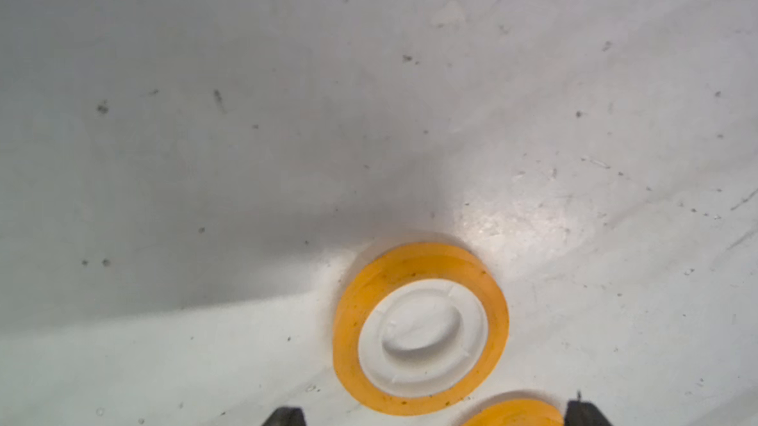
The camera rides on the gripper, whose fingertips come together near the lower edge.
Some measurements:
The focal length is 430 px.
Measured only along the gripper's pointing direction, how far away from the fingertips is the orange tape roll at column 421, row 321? about 41 millimeters
